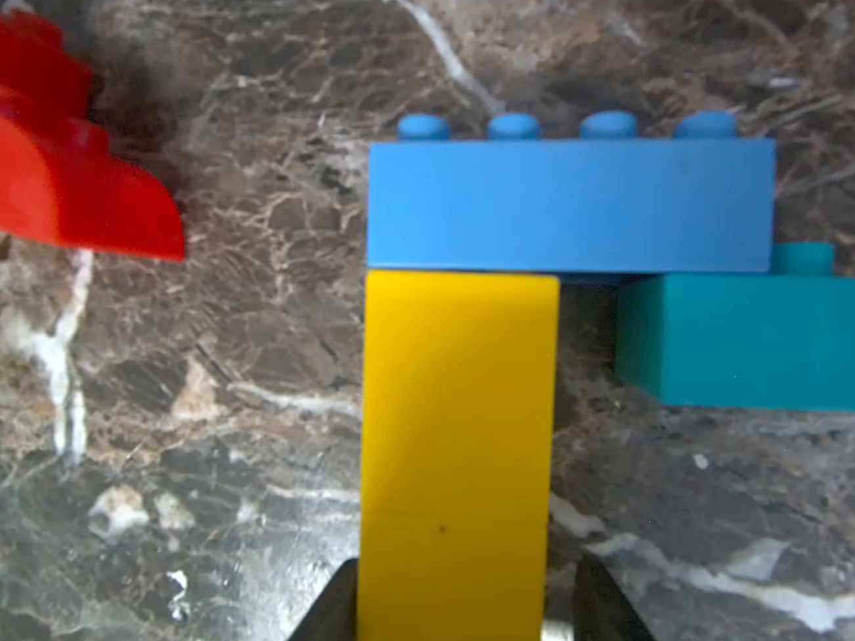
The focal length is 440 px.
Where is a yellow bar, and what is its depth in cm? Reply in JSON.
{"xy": [461, 332], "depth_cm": 7.3}
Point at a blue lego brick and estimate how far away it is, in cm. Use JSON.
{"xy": [606, 201], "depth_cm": 7.1}
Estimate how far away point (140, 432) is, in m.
0.113
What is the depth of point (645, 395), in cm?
10.1
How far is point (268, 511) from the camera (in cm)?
11.1
